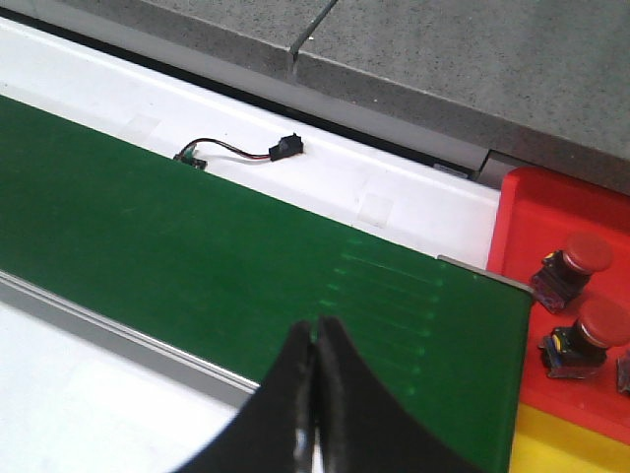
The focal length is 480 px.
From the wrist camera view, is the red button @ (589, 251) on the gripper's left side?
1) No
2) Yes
1

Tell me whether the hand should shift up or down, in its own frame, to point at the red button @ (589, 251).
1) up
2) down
2

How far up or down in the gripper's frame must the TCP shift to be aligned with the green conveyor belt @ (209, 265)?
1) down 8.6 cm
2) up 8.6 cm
1

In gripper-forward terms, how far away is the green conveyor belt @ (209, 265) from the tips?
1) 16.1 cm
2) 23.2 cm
2

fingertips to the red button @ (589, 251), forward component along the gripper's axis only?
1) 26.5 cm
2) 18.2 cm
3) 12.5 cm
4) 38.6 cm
1

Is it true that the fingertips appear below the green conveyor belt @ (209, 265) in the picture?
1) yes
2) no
1

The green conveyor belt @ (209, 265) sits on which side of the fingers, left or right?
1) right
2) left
2

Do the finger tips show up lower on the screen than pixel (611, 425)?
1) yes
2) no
2

